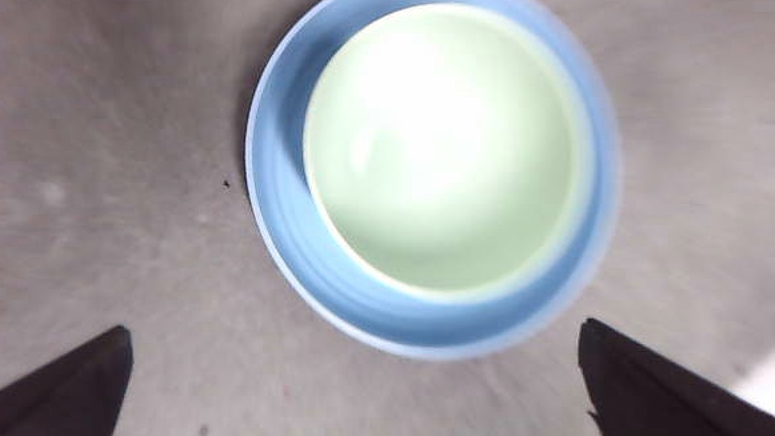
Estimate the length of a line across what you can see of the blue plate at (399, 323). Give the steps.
Actual size ≈ 20.3 cm
Edge pixels: (246, 162), (618, 162)
Size in pixels = 618 − 246 = 372 px
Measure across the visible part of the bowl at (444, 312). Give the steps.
Actual size ≈ 20.2 cm
Edge pixels: (246, 163), (618, 163)
Size in pixels = 618 − 246 = 372 px
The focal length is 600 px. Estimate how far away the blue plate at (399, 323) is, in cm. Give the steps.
Depth = focal length × actual size / size in pixels = 600 × 20.3 / 372 = 32.7 cm
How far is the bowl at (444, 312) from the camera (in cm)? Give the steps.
Depth = focal length × actual size / size in pixels = 600 × 20.2 / 372 = 32.6 cm
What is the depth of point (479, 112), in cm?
34.0
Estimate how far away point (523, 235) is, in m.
0.31
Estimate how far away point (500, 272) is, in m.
0.30
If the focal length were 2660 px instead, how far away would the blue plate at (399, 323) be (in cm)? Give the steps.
Depth = focal length × actual size / size in pixels = 2660 × 20.3 / 372 = 145.2 cm
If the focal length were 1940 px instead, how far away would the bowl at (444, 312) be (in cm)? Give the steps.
Depth = focal length × actual size / size in pixels = 1940 × 20.2 / 372 = 105.3 cm
